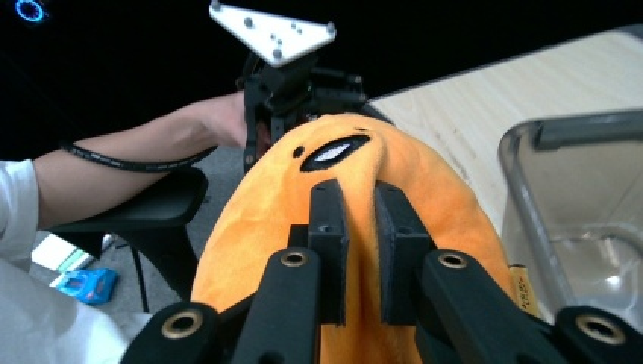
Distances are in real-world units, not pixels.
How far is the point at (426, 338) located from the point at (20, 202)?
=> 17.3 in
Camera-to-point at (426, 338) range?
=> 2.7 in
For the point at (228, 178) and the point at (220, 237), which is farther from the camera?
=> The point at (228, 178)
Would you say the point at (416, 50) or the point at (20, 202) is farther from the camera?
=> The point at (416, 50)
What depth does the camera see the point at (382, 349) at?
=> 3.3 in
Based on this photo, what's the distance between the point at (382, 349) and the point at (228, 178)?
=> 57.9 in
